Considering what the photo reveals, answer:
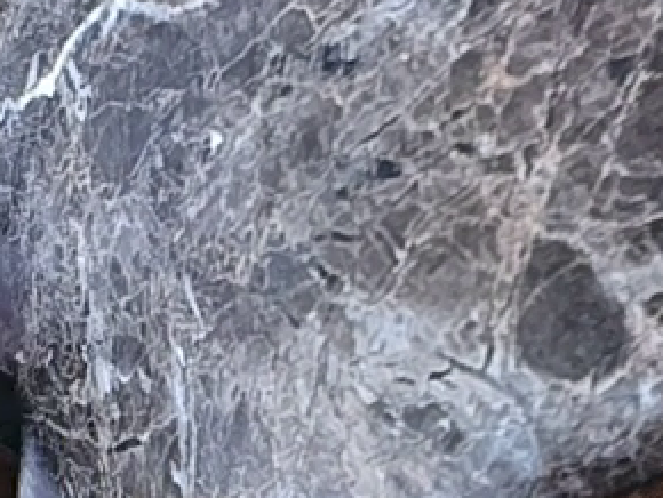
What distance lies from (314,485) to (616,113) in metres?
0.078

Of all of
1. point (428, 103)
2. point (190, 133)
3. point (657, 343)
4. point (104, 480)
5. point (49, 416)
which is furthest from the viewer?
point (49, 416)

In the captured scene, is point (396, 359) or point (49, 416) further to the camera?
point (49, 416)

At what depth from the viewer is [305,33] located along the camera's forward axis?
0.123m

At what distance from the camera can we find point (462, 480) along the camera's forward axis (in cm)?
10.2

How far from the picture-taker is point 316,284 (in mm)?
123

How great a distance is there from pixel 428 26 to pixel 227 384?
7.7 cm

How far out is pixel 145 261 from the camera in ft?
0.550

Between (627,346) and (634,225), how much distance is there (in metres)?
0.014

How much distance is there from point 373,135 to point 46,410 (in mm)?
161

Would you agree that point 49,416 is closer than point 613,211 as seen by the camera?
No

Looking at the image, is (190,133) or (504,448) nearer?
(504,448)

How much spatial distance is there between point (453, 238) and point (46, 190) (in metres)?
0.150

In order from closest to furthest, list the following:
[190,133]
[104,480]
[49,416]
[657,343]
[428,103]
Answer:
[657,343] < [428,103] < [190,133] < [104,480] < [49,416]

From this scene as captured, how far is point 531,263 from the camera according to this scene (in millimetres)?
92

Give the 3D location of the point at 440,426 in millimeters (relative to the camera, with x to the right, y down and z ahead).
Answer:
(15, 24, 104)

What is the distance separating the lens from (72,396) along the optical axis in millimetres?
208

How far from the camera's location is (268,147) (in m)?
0.131

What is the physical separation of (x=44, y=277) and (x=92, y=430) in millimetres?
48

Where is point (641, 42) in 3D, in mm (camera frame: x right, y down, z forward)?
(33, -23, 79)

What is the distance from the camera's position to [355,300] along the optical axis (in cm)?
11.6

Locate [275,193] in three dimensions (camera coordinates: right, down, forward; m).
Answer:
(-0.009, -0.009, 0.130)

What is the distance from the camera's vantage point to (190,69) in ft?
0.492
